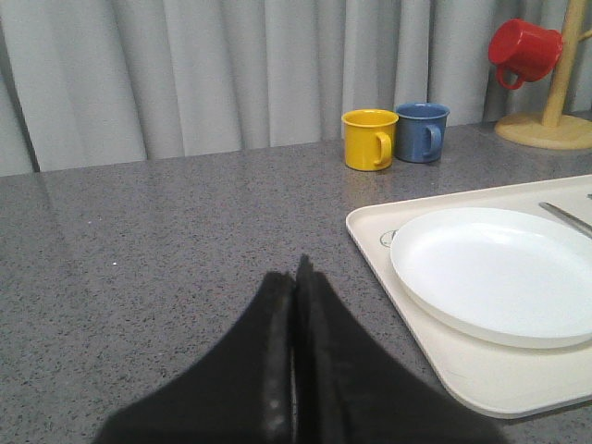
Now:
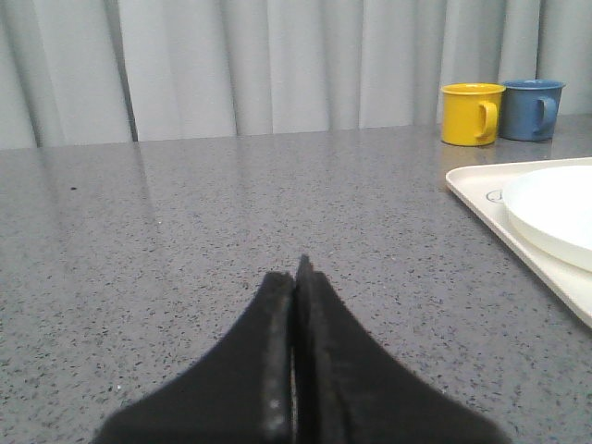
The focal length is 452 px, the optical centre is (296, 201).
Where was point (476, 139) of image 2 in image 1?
[375, 165]
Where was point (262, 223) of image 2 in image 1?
[178, 286]
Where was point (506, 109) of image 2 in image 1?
[400, 136]
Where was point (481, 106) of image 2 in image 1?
[377, 138]
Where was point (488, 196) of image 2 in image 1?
[382, 239]
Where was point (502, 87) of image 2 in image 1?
[395, 116]
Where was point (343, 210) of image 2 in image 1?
[255, 263]
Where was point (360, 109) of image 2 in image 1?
[270, 130]
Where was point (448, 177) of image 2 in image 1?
[347, 220]
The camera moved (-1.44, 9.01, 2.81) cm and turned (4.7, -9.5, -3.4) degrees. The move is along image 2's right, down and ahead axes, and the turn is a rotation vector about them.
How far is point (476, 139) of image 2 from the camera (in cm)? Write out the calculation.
Match in image 1: (375, 165)
Lens distortion: small
Corrected for the turn = (375, 165) rotated by (-4.7, 9.5, 3.4) degrees = (456, 209)
Parallax in y = 209 - 139 = 70 px
Pixels from centre = 209 - 201 = 8 px
Depth = (focal length × move down - pixels from centre × move ahead) / parallax = (452 × 9.01 - 8 × 2.81) / 70 = (4072.52 - 22.48) / 70 = 4050.04 / 70 = 57.9 cm
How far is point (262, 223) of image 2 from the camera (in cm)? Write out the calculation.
Match in image 1: (178, 286)
Lens distortion: small
Corrected for the turn = (178, 286) rotated by (-4.7, 9.5, 3.4) degrees = (248, 317)
Parallax in y = 317 - 223 = 94 px
Pixels from centre = 317 - 201 = 116 px
Depth = (focal length × move down - pixels from centre × move ahead) / parallax = (452 × 9.01 - 116 × 2.81) / 94 = (4072.52 - 325.96) / 94 = 3746.56 / 94 = 39.9 cm
